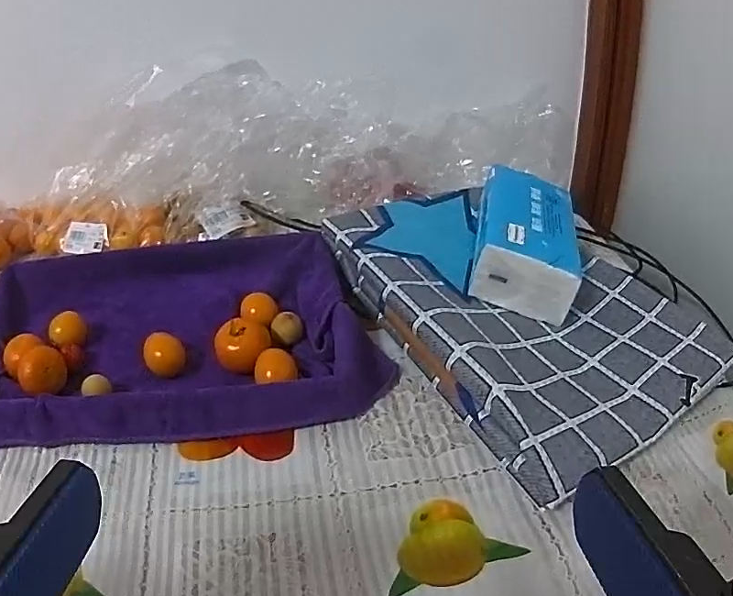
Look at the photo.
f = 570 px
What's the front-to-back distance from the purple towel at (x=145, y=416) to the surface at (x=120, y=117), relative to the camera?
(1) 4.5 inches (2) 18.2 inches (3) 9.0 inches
(3)

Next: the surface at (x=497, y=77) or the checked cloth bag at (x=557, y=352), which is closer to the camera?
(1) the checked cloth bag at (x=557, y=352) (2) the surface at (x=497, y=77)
(1)

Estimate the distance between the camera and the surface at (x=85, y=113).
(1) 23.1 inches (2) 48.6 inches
(1)

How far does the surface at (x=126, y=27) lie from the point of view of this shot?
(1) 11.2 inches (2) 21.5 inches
(2)

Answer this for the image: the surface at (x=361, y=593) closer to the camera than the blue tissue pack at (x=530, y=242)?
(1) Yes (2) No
(1)

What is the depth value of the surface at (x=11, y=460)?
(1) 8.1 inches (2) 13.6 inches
(2)

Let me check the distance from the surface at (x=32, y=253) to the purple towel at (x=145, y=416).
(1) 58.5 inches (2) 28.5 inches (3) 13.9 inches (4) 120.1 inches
(3)

